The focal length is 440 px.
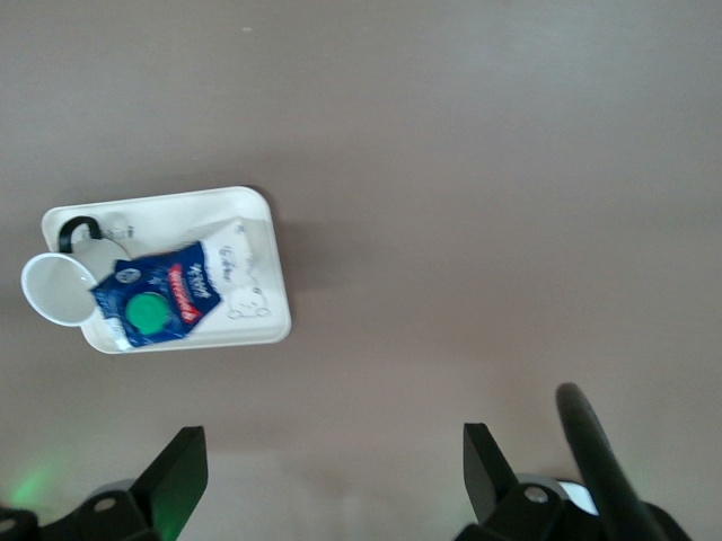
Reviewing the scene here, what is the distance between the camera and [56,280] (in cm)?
55.0

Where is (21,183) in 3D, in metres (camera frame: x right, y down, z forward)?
(-0.443, -0.116, 0.560)

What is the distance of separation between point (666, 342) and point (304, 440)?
0.55 meters

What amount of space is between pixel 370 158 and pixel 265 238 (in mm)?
169

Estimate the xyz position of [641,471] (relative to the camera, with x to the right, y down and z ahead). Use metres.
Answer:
(0.434, 0.312, 0.675)

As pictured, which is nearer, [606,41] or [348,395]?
[606,41]

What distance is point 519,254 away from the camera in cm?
55.7

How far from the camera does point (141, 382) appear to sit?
2.191 ft

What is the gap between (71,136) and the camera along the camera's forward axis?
1.754 feet

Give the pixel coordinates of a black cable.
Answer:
(597, 462)

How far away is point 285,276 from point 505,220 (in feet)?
0.96

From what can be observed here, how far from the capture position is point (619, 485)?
0.10 m

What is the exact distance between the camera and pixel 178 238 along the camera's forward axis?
0.57 meters

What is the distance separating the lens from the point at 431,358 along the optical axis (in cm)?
62.3

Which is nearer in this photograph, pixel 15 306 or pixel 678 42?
pixel 678 42

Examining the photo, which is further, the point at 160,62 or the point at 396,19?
the point at 160,62

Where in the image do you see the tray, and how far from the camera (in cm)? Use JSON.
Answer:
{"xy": [255, 271], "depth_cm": 58.3}

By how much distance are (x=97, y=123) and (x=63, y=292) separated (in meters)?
0.22

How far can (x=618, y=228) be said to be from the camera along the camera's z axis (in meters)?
0.54
